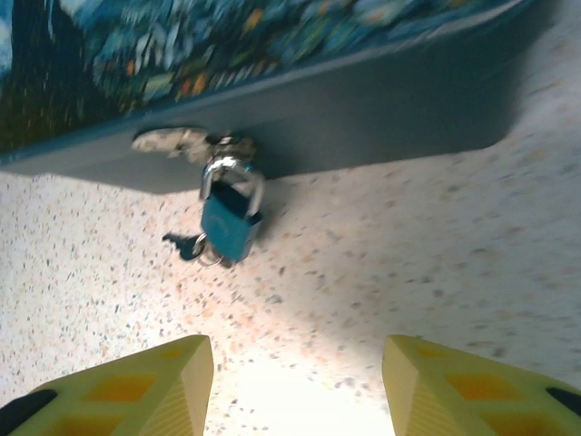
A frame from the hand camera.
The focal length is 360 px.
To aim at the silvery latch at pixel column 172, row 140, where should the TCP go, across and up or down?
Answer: The planar move that aligns the end effector with the silvery latch at pixel column 172, row 140 is 3.2 centimeters to the left and 5.1 centimeters up.
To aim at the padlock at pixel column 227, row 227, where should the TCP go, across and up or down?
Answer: The planar move that aligns the end effector with the padlock at pixel column 227, row 227 is 2.6 centimeters to the left and 1.1 centimeters up.
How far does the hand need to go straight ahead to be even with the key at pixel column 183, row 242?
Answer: The forward offset of the key at pixel column 183, row 242 from the gripper's fingertips along the gripper's axis is 7.9 centimeters.
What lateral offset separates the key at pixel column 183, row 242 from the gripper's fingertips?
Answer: Compared with the fingertips, the key at pixel column 183, row 242 sits off to the side by 5.3 centimeters to the left.
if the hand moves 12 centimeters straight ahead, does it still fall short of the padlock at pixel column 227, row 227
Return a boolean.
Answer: false
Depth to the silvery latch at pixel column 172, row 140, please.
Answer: The silvery latch at pixel column 172, row 140 lies at roughly 9.0 centimeters from the camera.
